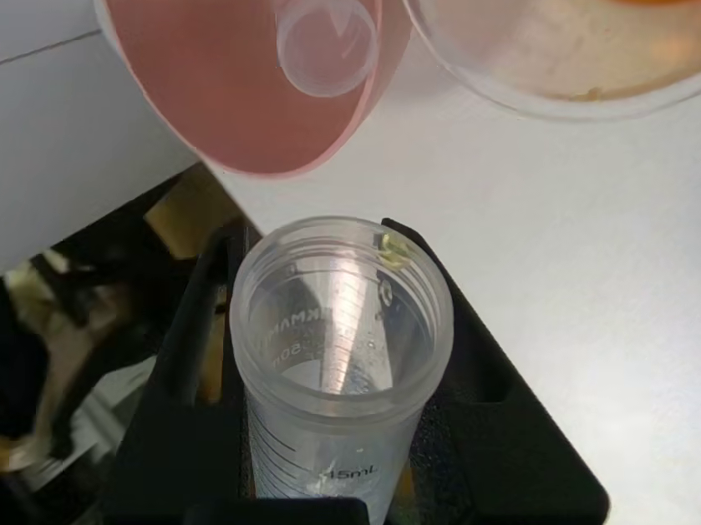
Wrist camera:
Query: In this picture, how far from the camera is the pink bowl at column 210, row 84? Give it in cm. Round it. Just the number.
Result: 26
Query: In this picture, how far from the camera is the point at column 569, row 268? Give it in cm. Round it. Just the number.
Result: 27
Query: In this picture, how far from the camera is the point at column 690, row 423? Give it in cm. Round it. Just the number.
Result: 28
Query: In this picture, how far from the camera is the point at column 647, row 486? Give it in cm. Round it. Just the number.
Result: 31
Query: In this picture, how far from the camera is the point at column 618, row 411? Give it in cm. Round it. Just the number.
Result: 29
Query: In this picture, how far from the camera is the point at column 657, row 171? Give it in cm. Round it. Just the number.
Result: 23
